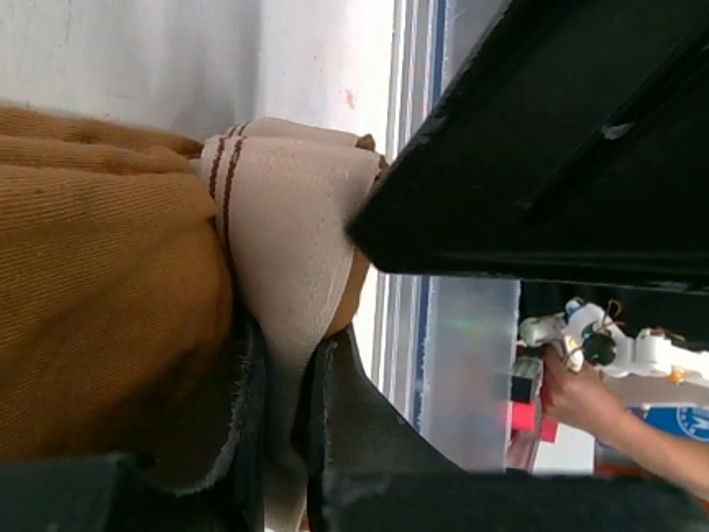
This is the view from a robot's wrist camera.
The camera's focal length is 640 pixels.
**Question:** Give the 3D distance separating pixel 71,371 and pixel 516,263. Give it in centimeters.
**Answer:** 7.1

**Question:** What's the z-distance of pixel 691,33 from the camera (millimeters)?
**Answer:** 81

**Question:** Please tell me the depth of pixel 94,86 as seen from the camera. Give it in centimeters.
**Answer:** 10.9

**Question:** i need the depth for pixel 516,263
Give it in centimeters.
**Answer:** 10.5

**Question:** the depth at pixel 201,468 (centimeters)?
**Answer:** 7.0

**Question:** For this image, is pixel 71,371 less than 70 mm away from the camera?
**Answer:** No.

